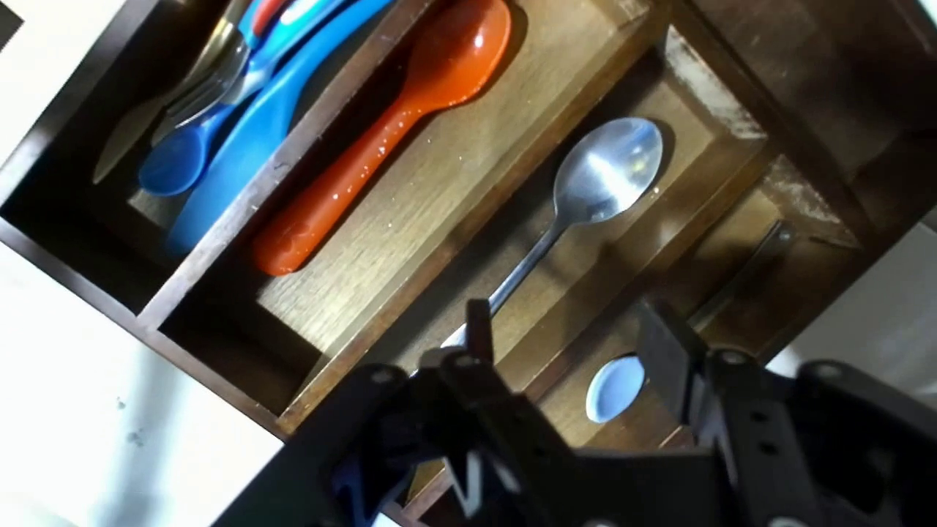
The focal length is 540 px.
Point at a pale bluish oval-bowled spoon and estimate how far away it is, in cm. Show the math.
Location: (616, 388)
Edge pixels: (595, 374), (632, 402)
Apparent span = sqrt((632 - 595)**2 + (402 - 374)**2) = 46 px
True span ~ 2.5 cm
Distance = focal length * true span / apparent span = 540 * 2.5 / 46 = 29.3 cm
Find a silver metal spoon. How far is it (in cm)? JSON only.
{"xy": [607, 170], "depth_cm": 25.3}
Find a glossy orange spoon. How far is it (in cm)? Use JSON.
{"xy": [453, 66], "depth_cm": 23.4}
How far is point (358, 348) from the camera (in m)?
0.230
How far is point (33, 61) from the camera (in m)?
0.233
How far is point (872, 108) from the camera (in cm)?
25.3
